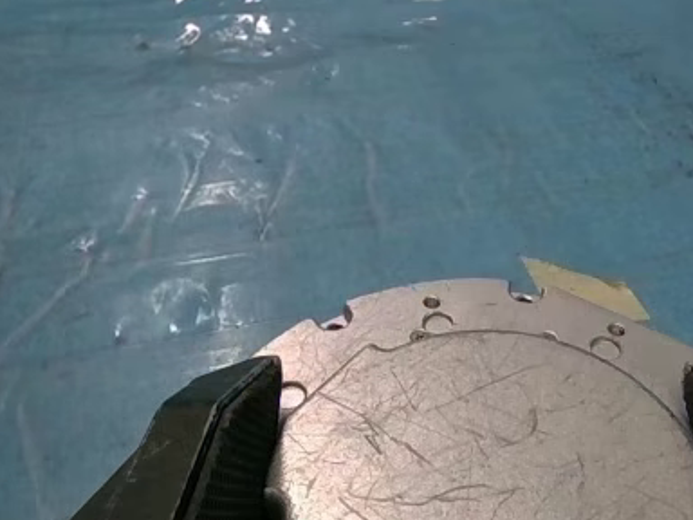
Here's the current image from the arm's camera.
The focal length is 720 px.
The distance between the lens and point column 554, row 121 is 0.257m.
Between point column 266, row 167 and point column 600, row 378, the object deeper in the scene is point column 266, row 167.
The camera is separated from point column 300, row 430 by 0.095m.
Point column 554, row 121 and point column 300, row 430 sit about 0.196m from each other.
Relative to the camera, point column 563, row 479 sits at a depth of 0.084m.
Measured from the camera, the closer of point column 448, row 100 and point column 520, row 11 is point column 448, row 100.
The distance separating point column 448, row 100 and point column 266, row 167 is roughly 0.079m.
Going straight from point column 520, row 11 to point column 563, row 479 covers 0.302m.
